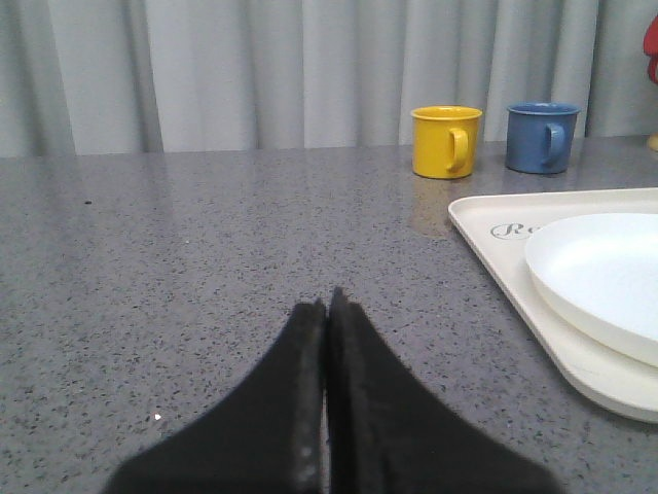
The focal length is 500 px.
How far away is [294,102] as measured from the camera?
701 mm

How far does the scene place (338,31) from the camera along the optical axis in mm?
661

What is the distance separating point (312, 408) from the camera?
0.08 meters

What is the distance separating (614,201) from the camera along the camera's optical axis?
1.500ft

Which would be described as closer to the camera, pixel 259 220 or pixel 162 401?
pixel 162 401

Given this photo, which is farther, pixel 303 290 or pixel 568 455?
pixel 303 290

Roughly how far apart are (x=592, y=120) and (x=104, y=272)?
67.6 cm

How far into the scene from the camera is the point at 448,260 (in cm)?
36.4

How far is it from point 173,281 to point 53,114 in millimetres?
479

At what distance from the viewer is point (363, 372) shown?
85mm

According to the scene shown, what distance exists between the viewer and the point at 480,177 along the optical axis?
558 mm

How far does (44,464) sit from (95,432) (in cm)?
2.1

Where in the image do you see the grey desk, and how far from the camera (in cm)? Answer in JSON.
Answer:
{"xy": [206, 267], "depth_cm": 36.8}

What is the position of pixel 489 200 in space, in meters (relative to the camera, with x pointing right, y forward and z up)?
(0.143, 0.451, 0.021)

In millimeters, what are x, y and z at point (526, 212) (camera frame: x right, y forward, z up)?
(172, 442, 10)

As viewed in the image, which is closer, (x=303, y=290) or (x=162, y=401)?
(x=162, y=401)

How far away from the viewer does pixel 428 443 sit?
0.211 feet

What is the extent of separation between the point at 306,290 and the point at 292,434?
26.4cm
